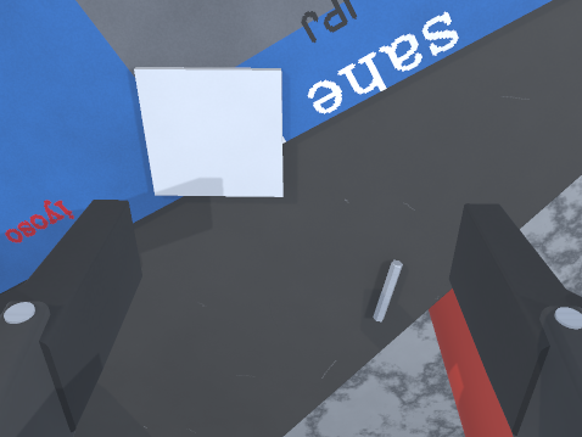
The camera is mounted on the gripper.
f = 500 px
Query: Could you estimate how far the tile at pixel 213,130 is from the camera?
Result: Approximately 0.181 meters.
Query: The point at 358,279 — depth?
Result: About 0.225 meters.
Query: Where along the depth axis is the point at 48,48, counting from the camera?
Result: It's 0.169 meters away.
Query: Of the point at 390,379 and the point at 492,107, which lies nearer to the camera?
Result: The nearer one is the point at 492,107.
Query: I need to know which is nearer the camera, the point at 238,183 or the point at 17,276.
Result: I'd say the point at 238,183.
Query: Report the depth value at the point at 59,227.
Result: Depth: 0.211 meters.
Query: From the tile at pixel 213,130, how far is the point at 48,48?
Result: Roughly 0.062 meters.
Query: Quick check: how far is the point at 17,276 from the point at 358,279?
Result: Just about 0.153 meters.
